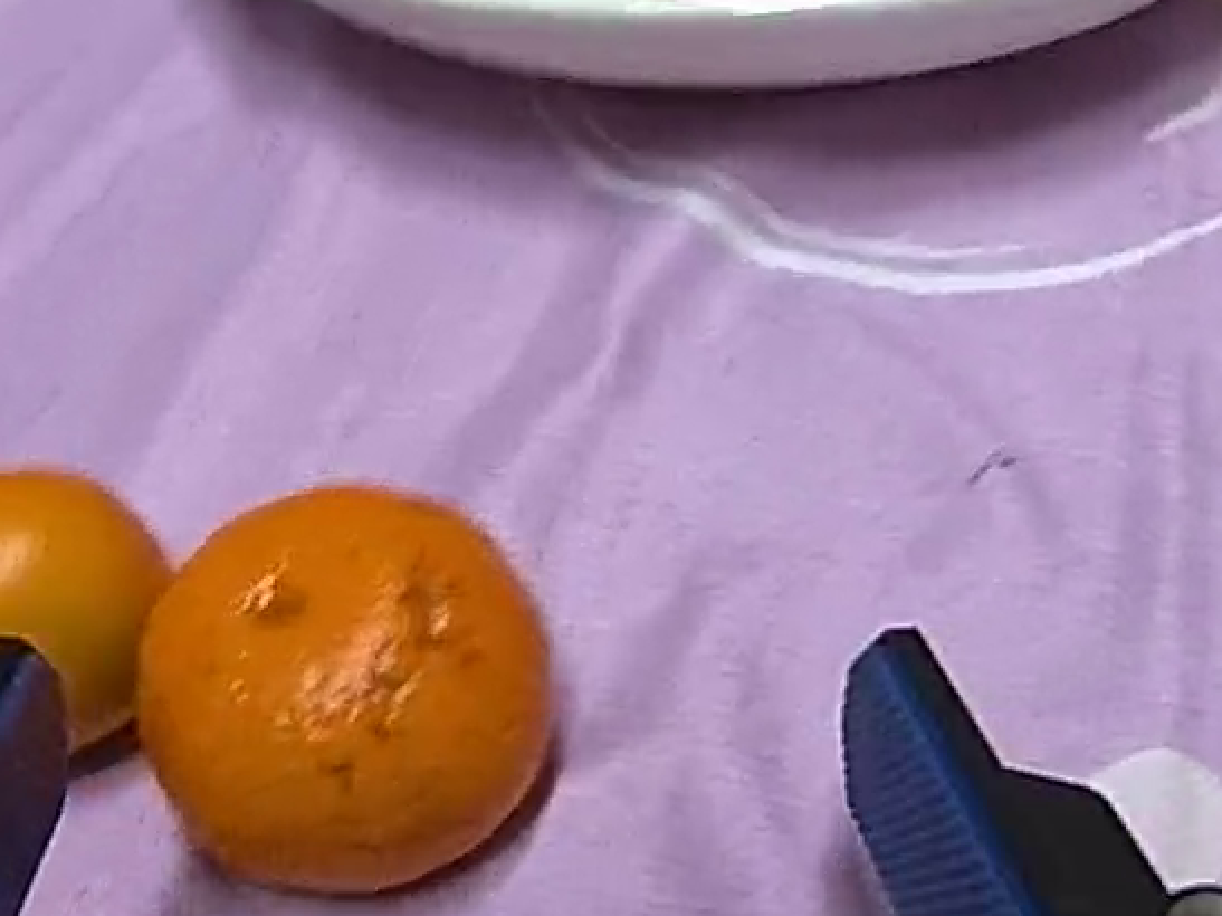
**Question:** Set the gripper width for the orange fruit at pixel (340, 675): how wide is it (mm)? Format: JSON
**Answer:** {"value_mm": 44}

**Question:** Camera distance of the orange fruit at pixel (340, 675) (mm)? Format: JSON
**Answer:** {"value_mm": 132}

